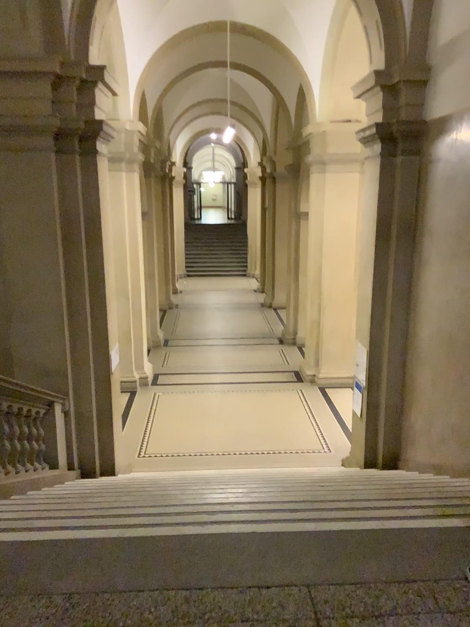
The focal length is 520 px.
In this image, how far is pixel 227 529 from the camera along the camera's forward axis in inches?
80.3

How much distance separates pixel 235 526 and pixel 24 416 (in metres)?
2.74

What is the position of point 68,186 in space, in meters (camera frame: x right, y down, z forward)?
(-1.59, -1.16, 4.97)

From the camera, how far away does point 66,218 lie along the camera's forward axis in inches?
196

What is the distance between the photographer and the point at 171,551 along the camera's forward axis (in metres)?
1.92

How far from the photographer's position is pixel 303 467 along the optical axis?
197 inches

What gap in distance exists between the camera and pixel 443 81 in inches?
178

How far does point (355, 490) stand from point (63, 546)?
171cm

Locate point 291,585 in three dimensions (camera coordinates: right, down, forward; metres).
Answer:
(0.19, 0.94, 1.75)

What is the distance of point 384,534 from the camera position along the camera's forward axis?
2.00 m

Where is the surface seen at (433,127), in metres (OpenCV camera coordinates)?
(1.83, -1.65, 4.75)

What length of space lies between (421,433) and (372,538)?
127 inches

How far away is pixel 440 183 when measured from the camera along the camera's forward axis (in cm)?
467

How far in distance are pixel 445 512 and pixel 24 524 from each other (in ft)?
5.94

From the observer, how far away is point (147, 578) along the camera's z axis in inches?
70.0

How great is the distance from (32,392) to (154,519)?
8.21 ft

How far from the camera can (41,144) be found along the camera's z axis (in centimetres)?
484
